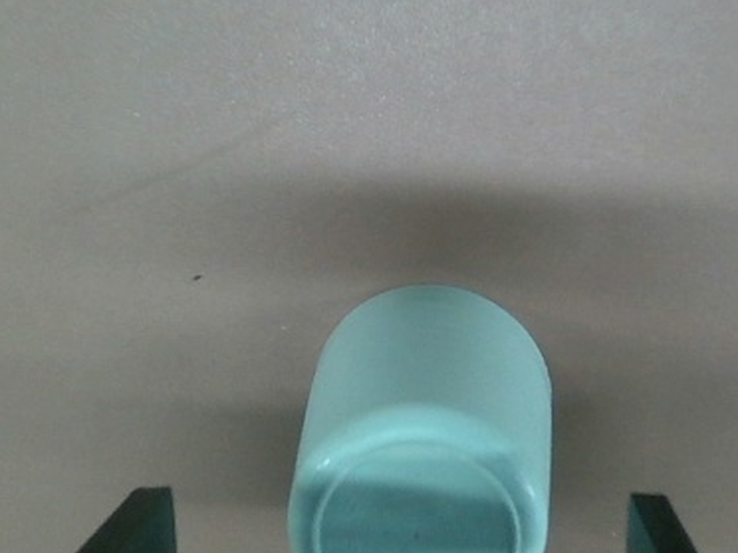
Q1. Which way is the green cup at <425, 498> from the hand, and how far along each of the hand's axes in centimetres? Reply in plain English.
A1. To get to the green cup at <425, 498>: 0.4 centimeters to the right, 0.4 centimeters up and 0.1 centimeters back.

